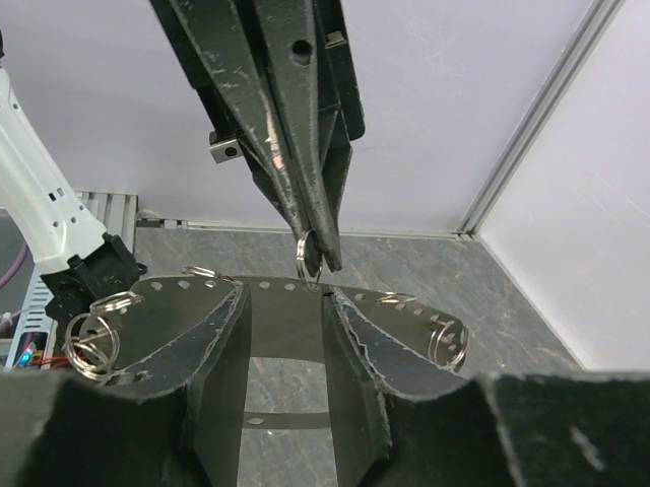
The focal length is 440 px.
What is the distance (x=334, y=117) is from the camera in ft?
0.644

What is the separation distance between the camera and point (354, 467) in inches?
3.24

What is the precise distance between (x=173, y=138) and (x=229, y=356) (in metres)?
0.687

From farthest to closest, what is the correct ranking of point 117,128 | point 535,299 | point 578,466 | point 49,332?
point 535,299
point 117,128
point 49,332
point 578,466

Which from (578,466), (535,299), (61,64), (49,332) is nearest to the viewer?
(578,466)

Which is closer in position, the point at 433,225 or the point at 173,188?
the point at 173,188

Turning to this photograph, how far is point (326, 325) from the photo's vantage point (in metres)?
0.132

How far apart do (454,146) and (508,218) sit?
200mm

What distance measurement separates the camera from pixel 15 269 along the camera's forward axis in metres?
0.556

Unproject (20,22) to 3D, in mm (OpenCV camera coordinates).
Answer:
(-402, -292, 546)

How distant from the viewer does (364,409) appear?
7.1 cm

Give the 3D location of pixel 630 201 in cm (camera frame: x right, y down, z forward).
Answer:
(47.8, -6.6, 72.5)

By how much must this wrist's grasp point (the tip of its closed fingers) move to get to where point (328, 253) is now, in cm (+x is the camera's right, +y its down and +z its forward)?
(1.5, -1.4, 1.7)

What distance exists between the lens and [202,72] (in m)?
0.179

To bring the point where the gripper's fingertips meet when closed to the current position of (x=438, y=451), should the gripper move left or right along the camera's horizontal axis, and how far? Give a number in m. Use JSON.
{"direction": "right", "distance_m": 0.025}

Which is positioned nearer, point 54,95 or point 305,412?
point 305,412

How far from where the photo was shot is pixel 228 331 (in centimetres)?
10.1

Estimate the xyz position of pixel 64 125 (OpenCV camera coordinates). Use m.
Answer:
(-0.405, -0.184, 0.649)

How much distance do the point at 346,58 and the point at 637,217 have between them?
2.309 feet

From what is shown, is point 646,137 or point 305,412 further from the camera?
point 646,137

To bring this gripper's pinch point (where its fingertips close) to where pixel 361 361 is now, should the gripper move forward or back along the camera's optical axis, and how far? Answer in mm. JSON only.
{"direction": "back", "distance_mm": 65}

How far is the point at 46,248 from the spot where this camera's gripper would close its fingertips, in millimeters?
358

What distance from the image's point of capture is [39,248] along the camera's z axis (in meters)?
0.402

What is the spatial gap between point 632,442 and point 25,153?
468 millimetres

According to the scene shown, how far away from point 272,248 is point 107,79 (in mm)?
369

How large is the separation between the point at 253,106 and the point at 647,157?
75.3 centimetres

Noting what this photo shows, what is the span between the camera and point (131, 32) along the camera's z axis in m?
0.592
